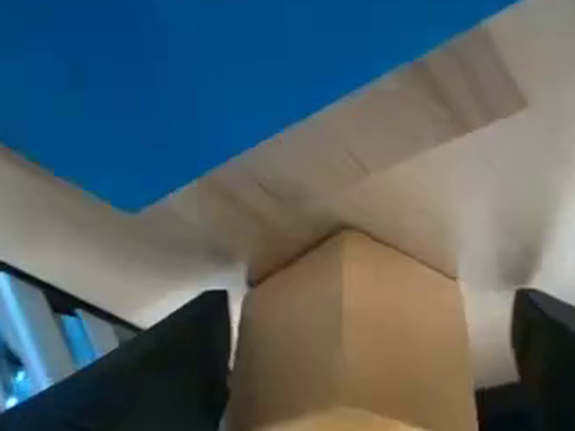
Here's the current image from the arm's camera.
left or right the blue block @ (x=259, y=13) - left
